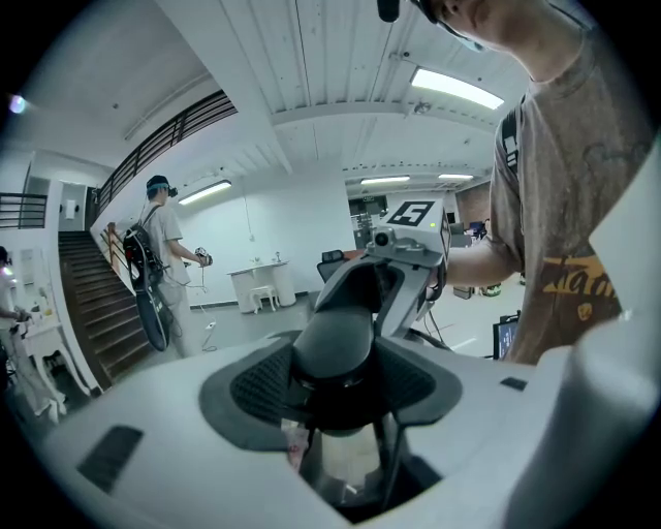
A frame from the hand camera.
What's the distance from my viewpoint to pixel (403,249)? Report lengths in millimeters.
I'd estimate 167mm.

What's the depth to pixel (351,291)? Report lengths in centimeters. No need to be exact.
Roughly 18cm from the viewpoint.

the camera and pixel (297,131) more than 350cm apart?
No.

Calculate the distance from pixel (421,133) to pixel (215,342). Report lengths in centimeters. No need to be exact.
Roughly 448cm.

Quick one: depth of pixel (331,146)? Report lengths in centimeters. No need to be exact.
I'd say 233cm.

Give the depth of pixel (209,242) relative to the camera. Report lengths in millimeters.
Roughly 2795mm from the viewpoint.

